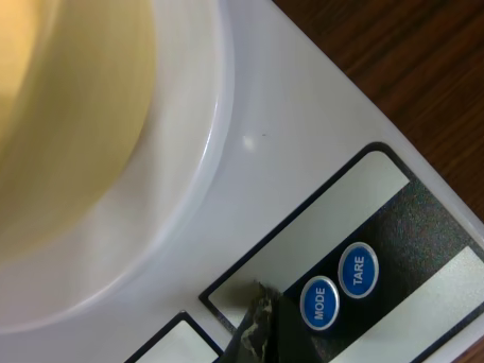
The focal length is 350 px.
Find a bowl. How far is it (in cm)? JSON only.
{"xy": [36, 118], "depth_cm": 8.9}
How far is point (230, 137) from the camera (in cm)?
9.8
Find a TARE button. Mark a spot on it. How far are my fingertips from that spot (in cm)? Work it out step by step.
Where the fingertips would meet: at (276, 313), depth ≈ 9.5 cm
TARE button: at (359, 269), depth ≈ 9.6 cm
Forward = object depth - fingertip depth = 9.6 - 9.5 = 0.1 cm
Right of the fingertips ≈ 2.3 cm
Down from the fingertips ≈ -1.2 cm
Straight-line distance = √(forward² + right² + down²) = √(0.1² + 2.3² + (-1.2)²) = 2.6 cm
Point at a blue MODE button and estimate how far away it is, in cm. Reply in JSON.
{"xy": [318, 304], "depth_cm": 9.7}
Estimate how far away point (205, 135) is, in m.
0.089
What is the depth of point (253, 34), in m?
0.100
